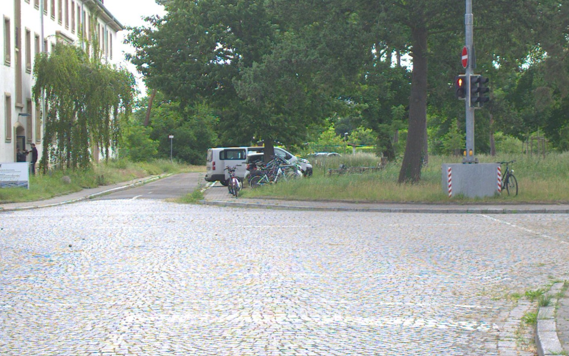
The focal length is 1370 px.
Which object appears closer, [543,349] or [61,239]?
[543,349]

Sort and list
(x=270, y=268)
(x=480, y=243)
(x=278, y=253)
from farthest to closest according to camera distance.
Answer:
(x=480, y=243), (x=278, y=253), (x=270, y=268)

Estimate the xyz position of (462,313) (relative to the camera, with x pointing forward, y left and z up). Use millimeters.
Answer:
(13448, -1735, -1315)

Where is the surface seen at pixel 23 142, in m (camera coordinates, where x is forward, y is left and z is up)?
(63.10, 12.04, 1.61)

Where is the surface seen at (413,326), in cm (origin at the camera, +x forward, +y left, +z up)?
(1235, -116, -132)

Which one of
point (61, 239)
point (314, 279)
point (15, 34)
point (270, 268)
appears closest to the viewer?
point (314, 279)

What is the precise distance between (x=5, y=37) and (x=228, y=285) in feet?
152

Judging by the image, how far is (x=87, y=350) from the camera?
10.8 metres

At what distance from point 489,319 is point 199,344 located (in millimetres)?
3424

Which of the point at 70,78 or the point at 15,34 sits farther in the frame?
the point at 70,78

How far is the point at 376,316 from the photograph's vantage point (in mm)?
12910

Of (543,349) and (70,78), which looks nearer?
(543,349)

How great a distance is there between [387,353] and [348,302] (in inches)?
131

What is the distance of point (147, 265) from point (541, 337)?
756cm

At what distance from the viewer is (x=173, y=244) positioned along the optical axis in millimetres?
22556

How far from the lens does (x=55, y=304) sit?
45.8ft

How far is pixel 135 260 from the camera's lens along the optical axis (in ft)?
63.4

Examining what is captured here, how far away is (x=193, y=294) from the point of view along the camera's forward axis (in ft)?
48.0

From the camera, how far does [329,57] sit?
4025 centimetres

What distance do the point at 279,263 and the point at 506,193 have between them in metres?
19.6

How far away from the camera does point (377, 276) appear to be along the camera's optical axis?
16909 mm

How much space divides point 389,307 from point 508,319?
126cm

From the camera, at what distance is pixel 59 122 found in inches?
2654
